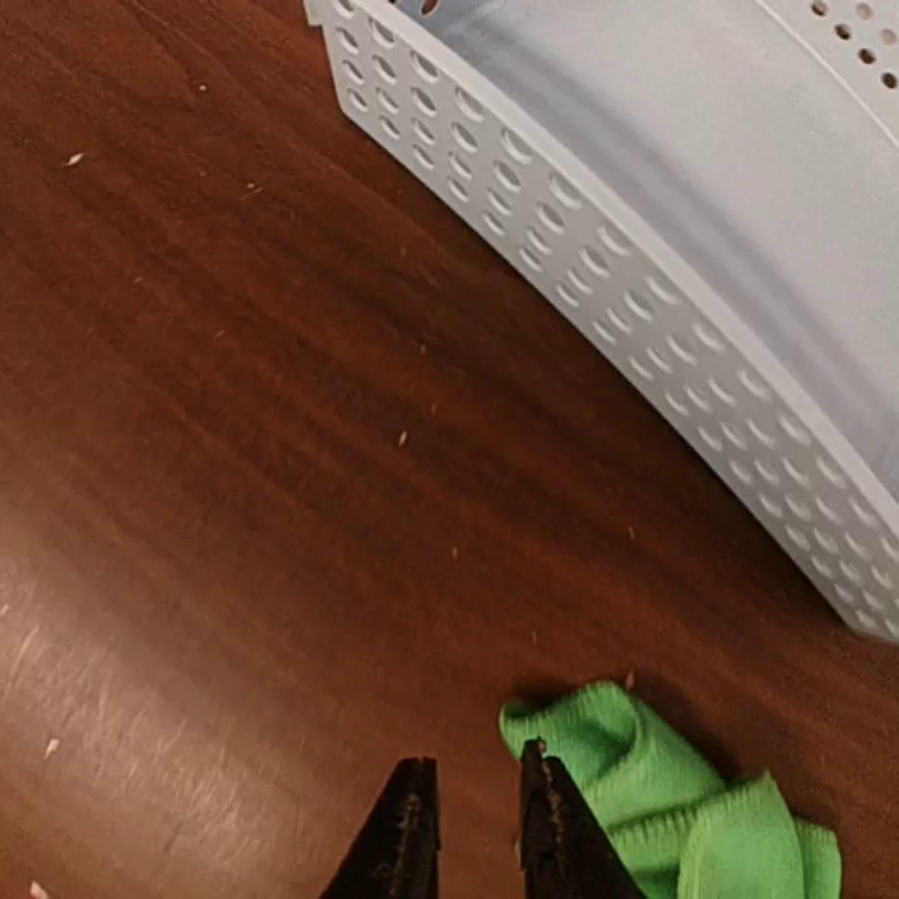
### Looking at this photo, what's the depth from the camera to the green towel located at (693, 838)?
0.154 m

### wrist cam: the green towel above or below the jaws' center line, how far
0.080 m down

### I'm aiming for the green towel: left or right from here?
right

